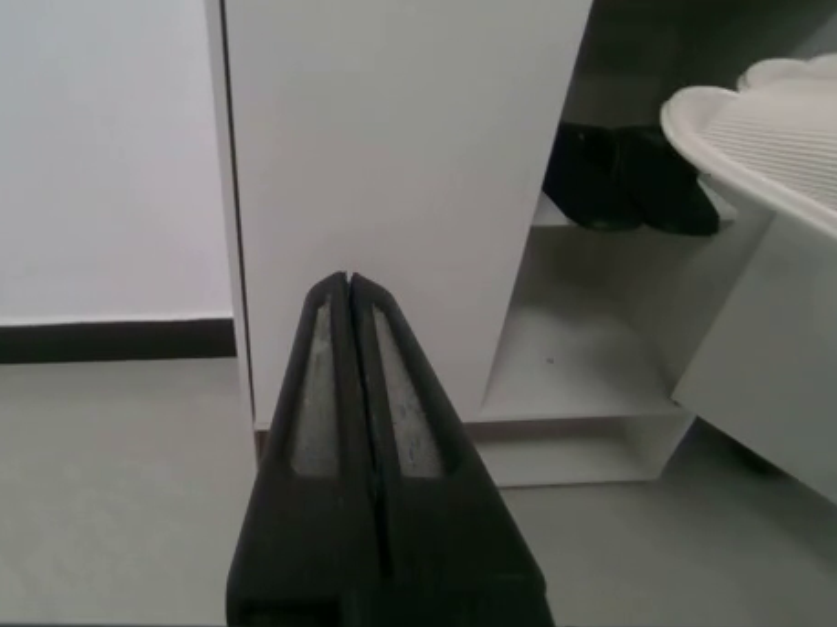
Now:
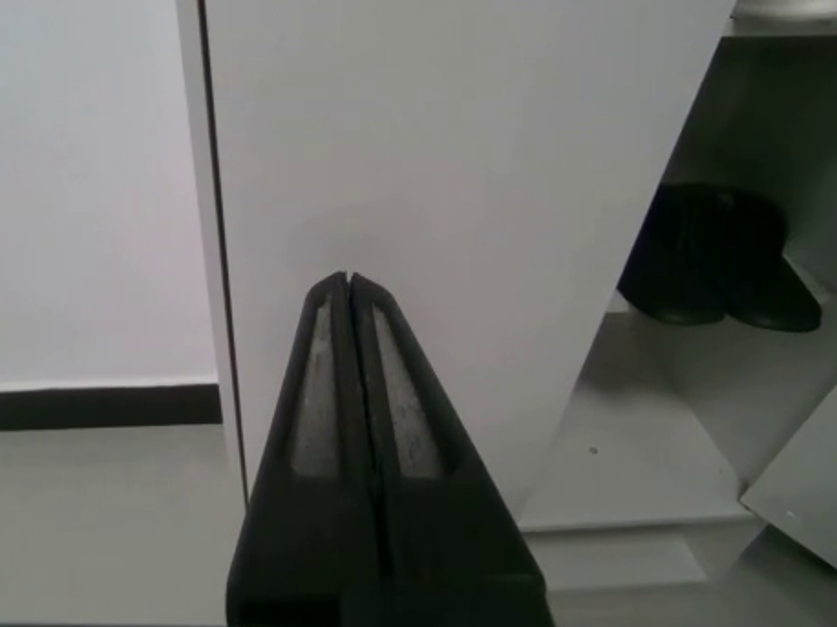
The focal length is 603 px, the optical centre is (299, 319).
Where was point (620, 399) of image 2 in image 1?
[575, 322]
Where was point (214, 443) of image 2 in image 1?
[228, 376]
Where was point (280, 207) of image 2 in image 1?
[278, 113]
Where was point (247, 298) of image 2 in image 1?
[254, 190]
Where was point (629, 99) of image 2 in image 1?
[533, 29]
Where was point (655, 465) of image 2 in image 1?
[600, 371]
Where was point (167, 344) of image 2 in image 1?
[182, 281]
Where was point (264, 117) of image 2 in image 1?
[266, 42]
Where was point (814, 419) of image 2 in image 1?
[719, 314]
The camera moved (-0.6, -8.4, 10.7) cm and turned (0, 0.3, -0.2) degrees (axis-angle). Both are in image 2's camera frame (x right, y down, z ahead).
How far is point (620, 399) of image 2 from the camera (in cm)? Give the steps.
Same point in image 1: (575, 322)
Lens distortion: small
Without the rotation = (575, 322) rotated by (0, -0.3, 0.2) degrees = (571, 323)
Disparity in y = 323 − 399 = -76 px
Pixels from centre = 323 − 319 = 4 px
Depth = (focal length × move down − pixels from centre × move ahead) ÷ disparity = (603 × (-8.4) − 4 × 10.7) ÷ (-76) = (-5065.2 − 42.8) ÷ (-76) = -5108 ÷ (-76) = 67.2 cm
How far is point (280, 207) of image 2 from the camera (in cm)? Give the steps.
Same point in image 1: (278, 113)
Lens distortion: small
Without the rotation = (278, 113) rotated by (0, -0.3, 0.2) degrees = (276, 113)
Disparity in y = 113 − 207 = -94 px
Pixels from centre = 113 − 319 = -206 px
Depth = (focal length × move down − pixels from centre × move ahead) ÷ disparity = (603 × (-8.4) − (-206) × 10.7) ÷ (-94) = (-5065.2 − (-2204.2)) ÷ (-94) = -2861 ÷ (-94) = 30.4 cm
